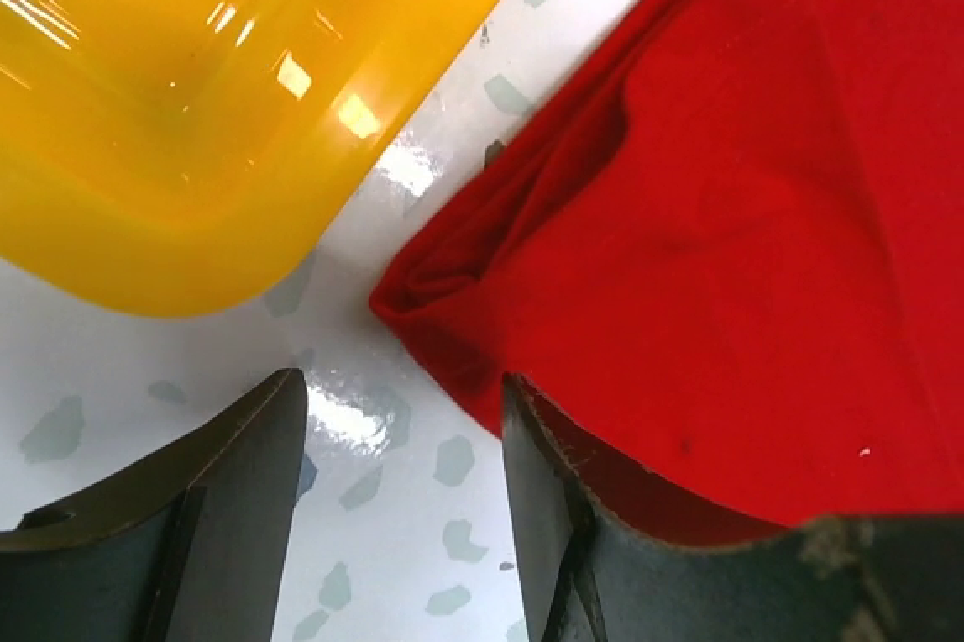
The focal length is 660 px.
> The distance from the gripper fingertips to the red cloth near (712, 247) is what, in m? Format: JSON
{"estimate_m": 0.098}
